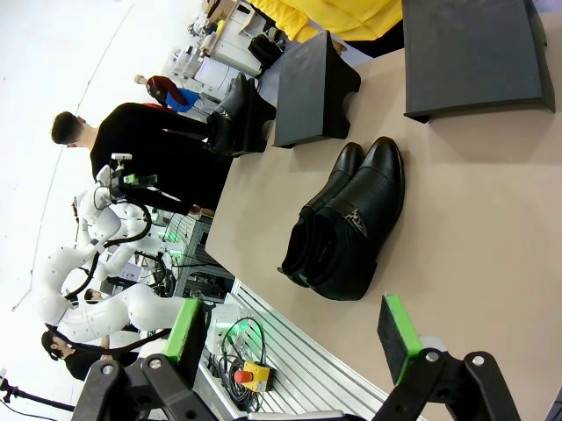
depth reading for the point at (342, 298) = 47.0 cm
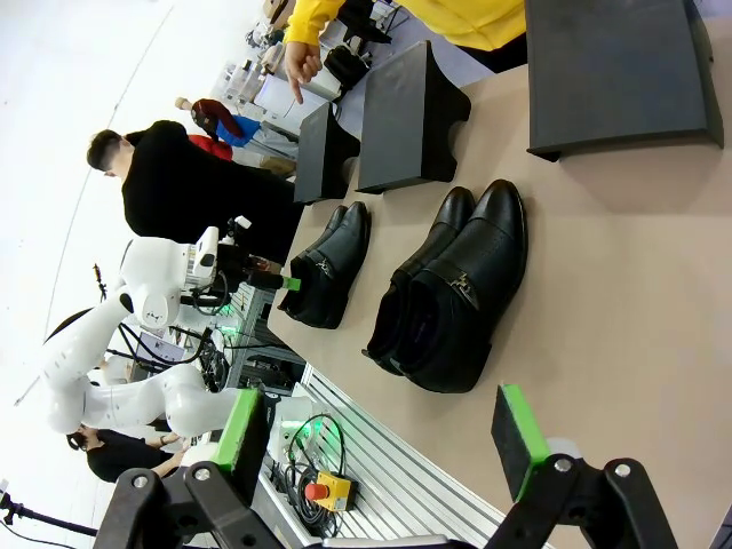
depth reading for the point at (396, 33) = 347.8 cm
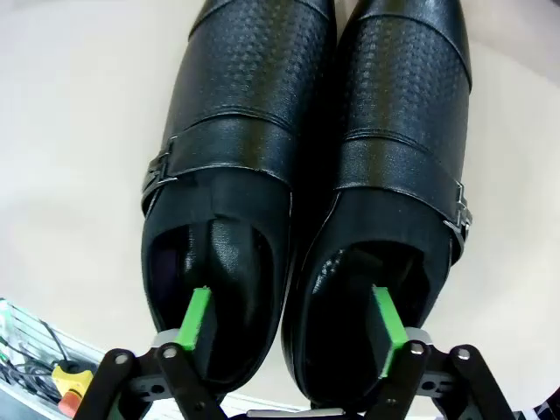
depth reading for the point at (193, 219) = 11.7 cm
